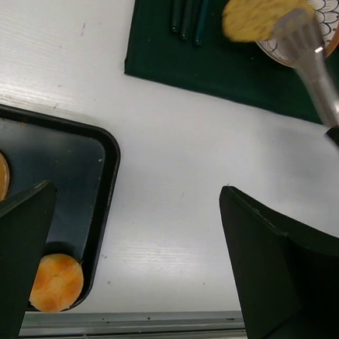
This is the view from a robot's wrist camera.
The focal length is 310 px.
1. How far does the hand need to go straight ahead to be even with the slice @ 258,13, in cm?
28.1cm forward.
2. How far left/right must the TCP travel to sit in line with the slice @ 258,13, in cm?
I'd say 13.6cm right.
